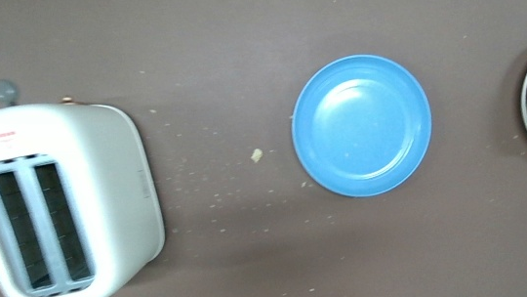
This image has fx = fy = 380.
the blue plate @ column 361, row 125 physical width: 19.9 cm
